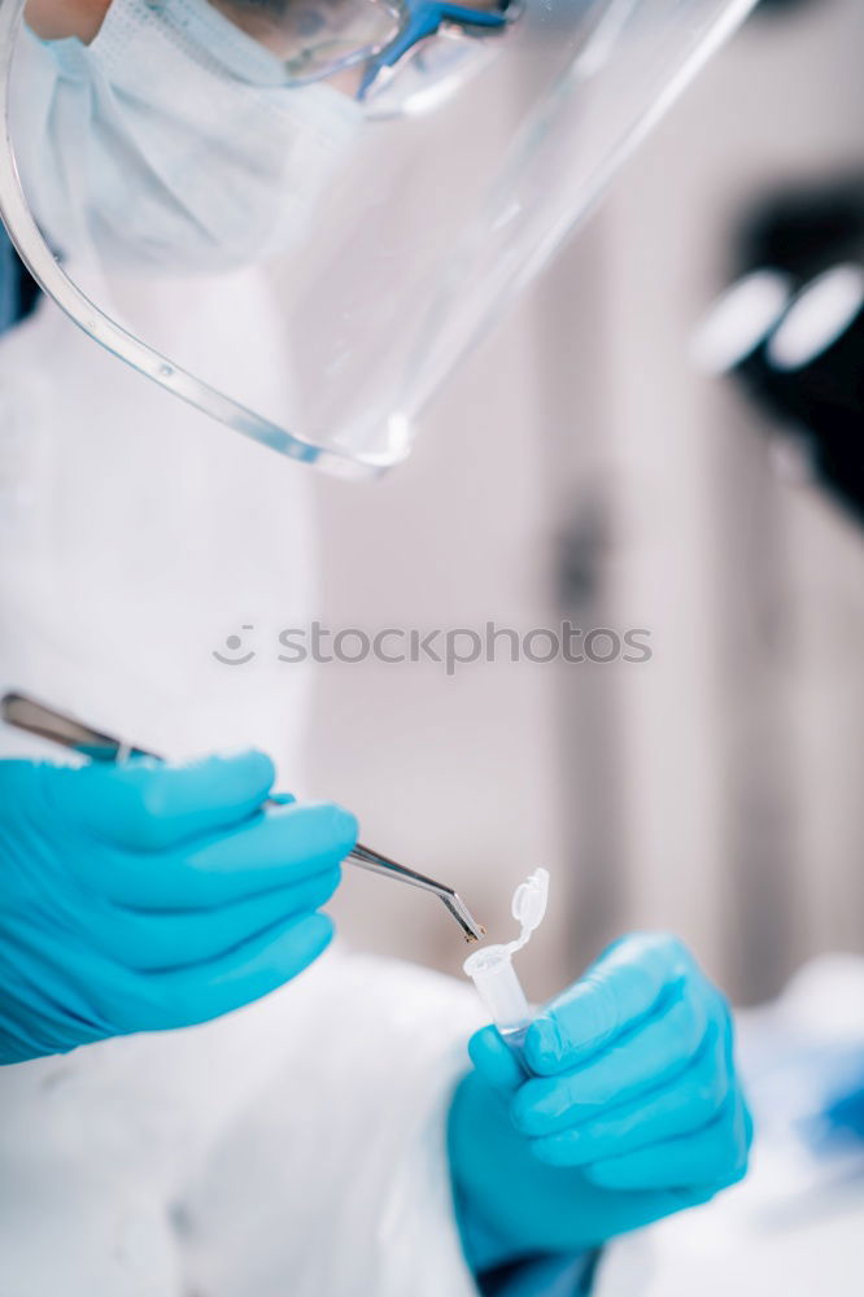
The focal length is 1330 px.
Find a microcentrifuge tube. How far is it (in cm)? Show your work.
Location: (502, 969)
Endpoints: (502, 1038), (536, 869)
Span in pixels = √((536 − 502)² + (1038 − 869)²) = 172 px
Actual span ≈ 4.2 cm
Depth = focal length × actual span / span in pixels = 1330 × 4.2 / 172 = 32.5 cm
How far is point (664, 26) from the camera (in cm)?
33.1
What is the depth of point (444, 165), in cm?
35.8
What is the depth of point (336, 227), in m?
0.35
